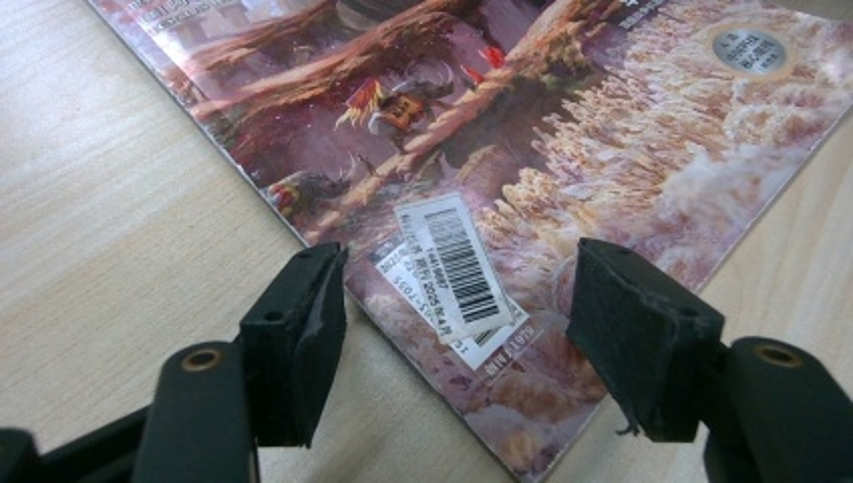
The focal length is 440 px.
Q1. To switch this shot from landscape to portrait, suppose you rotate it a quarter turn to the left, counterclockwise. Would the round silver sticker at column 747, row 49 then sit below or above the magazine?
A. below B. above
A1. B

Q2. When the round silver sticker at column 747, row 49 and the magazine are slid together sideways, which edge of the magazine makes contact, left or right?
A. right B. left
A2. A

